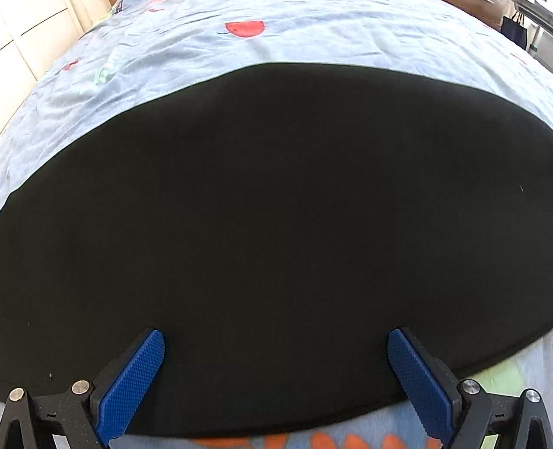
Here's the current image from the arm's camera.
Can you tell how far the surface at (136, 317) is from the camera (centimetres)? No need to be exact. 13
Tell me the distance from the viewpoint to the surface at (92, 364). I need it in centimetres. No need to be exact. 12
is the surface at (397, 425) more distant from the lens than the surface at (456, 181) no
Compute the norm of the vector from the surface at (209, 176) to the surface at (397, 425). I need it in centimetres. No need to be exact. 19
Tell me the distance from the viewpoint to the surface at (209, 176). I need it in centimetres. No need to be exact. 15
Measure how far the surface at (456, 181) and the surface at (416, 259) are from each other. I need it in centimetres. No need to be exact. 7
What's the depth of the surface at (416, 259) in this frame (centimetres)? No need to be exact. 14
